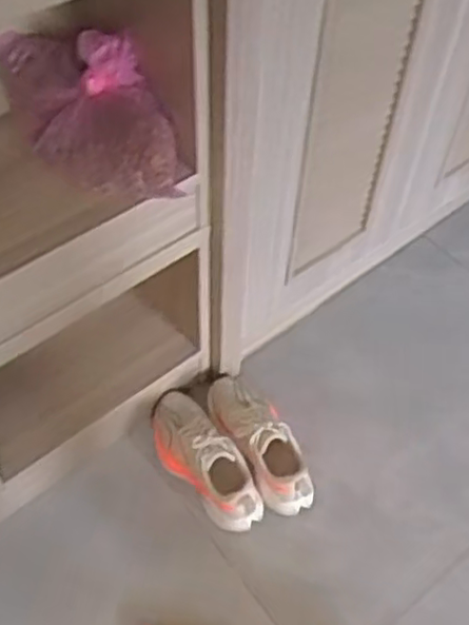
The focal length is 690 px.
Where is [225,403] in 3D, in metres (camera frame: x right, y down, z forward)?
(-0.017, 0.164, 1.263)

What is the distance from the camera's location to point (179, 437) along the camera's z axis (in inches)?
46.70

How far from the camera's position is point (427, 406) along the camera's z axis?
131.3cm

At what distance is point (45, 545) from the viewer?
1095mm

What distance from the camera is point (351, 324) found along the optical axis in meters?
1.402

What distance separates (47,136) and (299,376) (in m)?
0.687

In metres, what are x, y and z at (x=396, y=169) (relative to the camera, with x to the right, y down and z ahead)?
(0.316, -0.279, 1.325)

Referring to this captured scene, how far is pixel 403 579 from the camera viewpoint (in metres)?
1.147

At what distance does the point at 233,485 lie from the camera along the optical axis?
1.138 meters

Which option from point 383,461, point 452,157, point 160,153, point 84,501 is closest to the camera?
point 160,153

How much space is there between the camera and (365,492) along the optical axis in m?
1.222

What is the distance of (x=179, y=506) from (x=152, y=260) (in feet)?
1.455

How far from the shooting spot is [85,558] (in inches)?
43.28

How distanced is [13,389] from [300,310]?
22.06 inches

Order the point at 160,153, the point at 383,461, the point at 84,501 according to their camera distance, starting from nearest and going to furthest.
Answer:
1. the point at 160,153
2. the point at 84,501
3. the point at 383,461

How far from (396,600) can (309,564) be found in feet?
0.481

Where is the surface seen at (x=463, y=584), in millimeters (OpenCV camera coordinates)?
(366, 434, 1135)

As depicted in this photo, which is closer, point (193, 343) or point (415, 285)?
point (193, 343)

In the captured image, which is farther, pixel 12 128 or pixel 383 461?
pixel 383 461

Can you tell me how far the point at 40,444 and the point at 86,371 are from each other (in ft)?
0.470

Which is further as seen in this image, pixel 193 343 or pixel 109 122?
pixel 193 343

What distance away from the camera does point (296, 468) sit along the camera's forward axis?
3.825 ft

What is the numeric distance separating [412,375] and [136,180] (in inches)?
29.91
